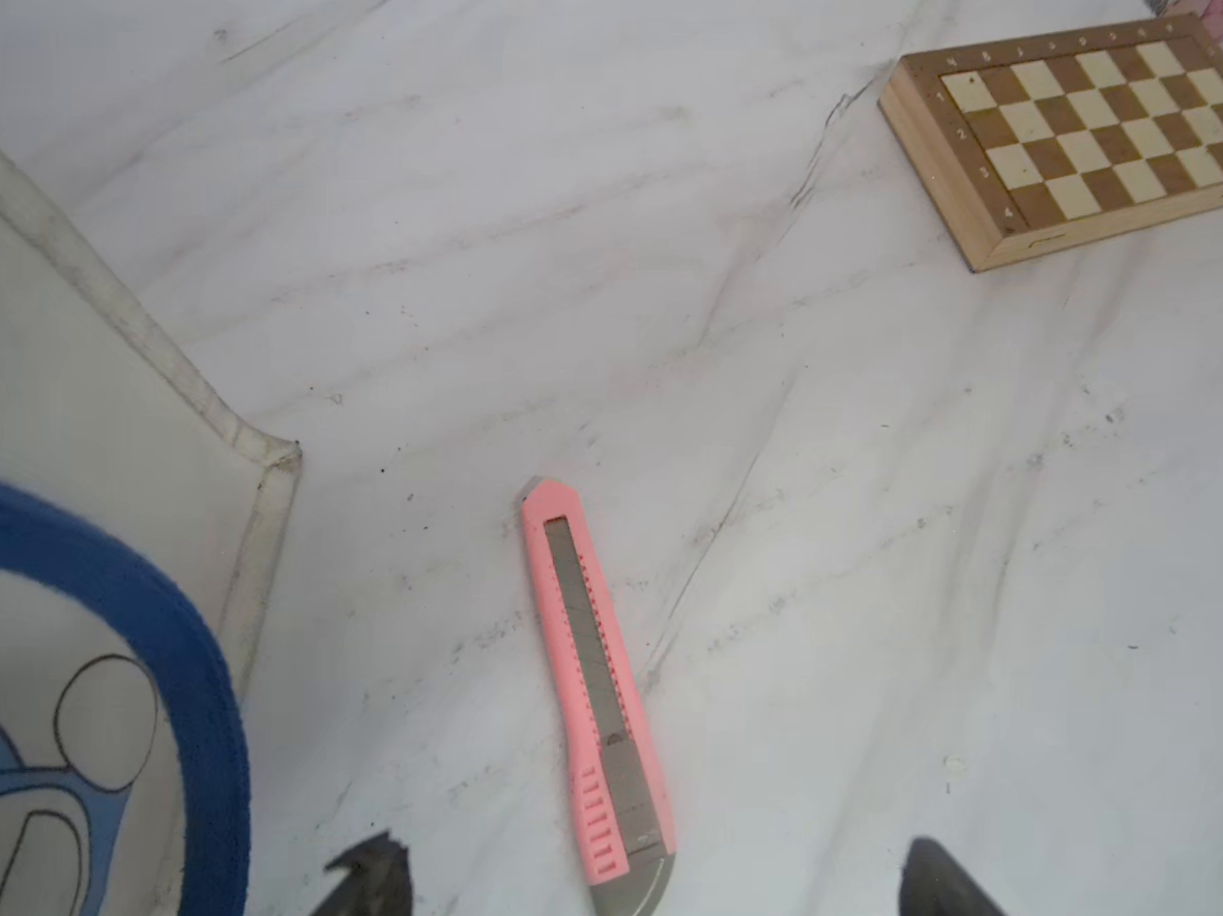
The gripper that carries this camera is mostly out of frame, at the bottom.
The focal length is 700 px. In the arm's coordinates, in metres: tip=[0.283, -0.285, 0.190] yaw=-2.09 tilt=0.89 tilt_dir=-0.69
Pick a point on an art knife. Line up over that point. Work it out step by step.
Art knife: at (602, 711)
Where the gripper would land: (563, 834)
Offset right in the picture ≈ 0.011 m
Offset up in the picture ≈ 0.040 m
Picture right, in the arm's axes = (cos(yaw), sin(yaw)) = (cos(-2.09), sin(-2.09)) = (-0.496, -0.868)
Picture up, in the arm's axes = (-sin(yaw), cos(yaw)) = (0.868, -0.496)
Move = offset right × picture right + offset up × picture up = 0.011 × (-0.496, -0.868) + 0.040 × (0.868, -0.496) = (0.029, -0.029) m
Goal = tip + move = (0.283, -0.285) + (0.029, -0.029) = (0.312, -0.314) m
Length of the move = √(0.029² + (-0.029)²) = 0.041 m
Lined up before moving (within 0.02 m)? 0.041 ≥ 0.02, so no
